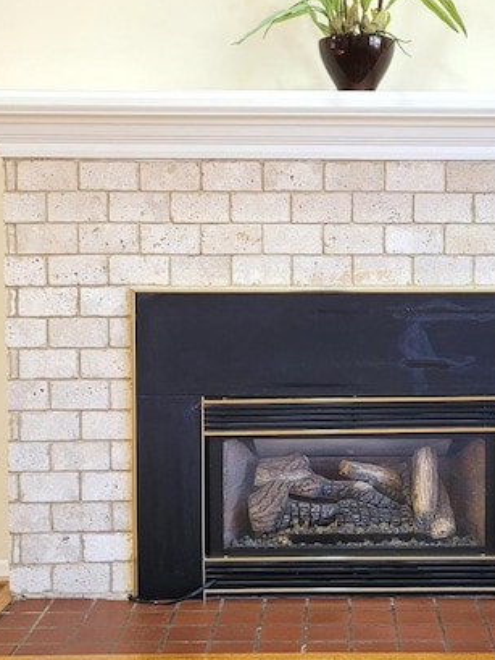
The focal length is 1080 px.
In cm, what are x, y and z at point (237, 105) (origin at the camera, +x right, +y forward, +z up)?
(-2, 259, 54)

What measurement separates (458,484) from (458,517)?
3.4 inches

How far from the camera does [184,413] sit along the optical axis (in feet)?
9.20

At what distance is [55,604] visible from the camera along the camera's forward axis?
2836 mm

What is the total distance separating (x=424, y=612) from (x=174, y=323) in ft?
3.16

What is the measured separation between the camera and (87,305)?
2805mm

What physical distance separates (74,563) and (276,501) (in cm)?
55

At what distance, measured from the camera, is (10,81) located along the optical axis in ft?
9.68

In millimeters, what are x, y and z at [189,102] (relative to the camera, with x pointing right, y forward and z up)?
(-137, 2580, 540)

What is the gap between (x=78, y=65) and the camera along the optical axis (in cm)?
293

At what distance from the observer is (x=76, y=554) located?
2.87 metres

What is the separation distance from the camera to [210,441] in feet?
9.25

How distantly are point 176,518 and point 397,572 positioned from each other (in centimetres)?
59

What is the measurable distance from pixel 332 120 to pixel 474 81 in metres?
0.49

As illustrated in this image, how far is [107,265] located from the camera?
110 inches

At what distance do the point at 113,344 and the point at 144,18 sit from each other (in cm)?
87

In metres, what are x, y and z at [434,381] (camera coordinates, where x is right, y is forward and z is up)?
(0.48, 2.76, -0.13)

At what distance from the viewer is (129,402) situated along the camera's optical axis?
9.25ft
